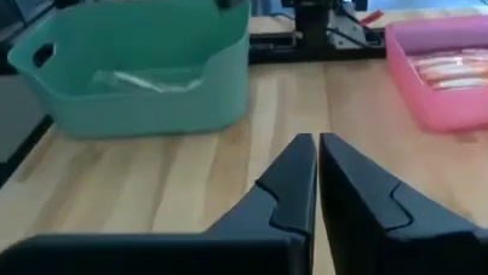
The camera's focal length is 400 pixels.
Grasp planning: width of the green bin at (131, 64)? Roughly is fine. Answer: Roughly 250 millimetres
